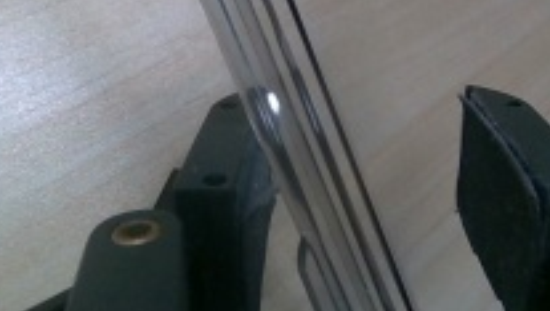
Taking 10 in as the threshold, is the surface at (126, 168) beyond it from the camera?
nope
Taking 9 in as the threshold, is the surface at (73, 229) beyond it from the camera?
nope
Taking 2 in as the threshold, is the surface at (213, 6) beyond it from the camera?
yep
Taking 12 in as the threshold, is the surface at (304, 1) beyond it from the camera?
nope
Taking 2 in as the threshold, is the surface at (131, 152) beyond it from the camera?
yep
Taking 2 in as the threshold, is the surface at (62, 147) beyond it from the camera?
yep
